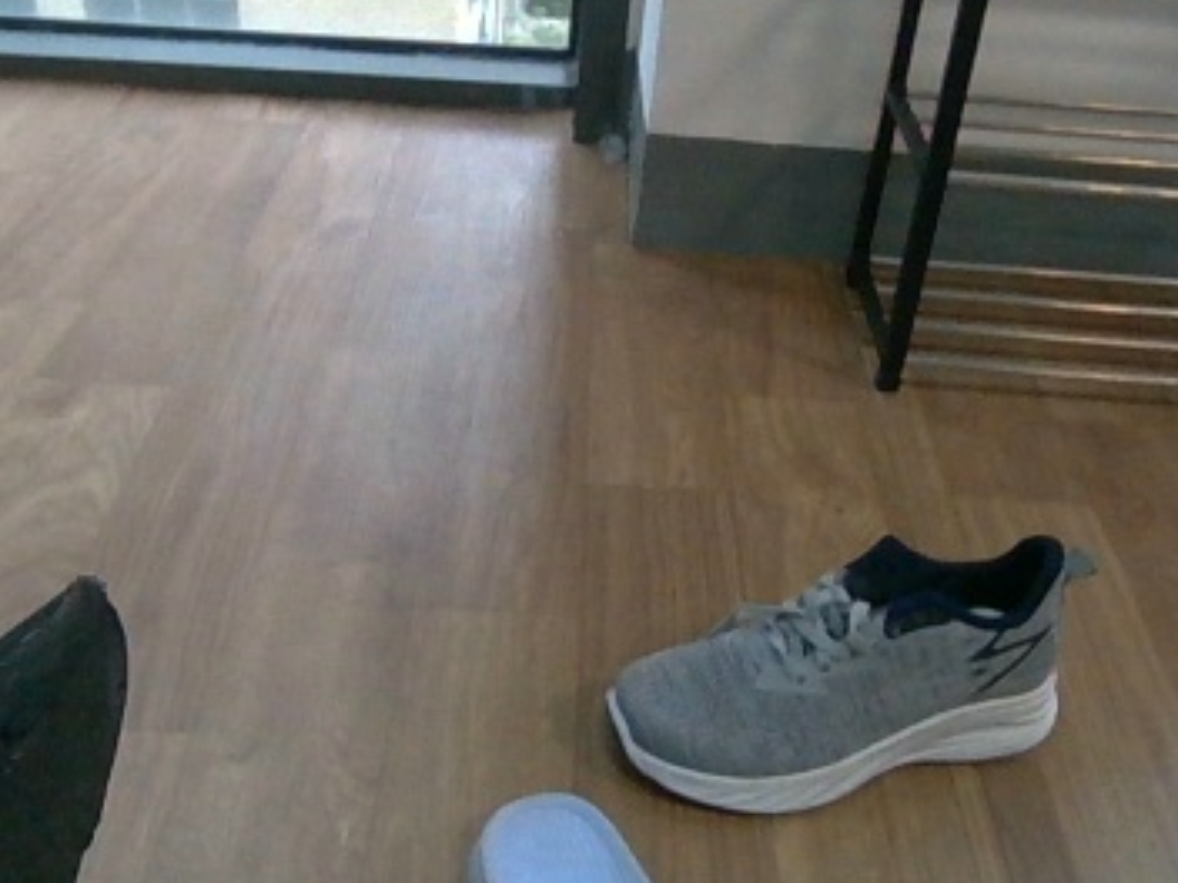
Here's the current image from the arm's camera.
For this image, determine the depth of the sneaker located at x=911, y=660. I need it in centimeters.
67.7 centimeters

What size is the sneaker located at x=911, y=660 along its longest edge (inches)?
9.2 inches

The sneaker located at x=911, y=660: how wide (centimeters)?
10.3 centimeters

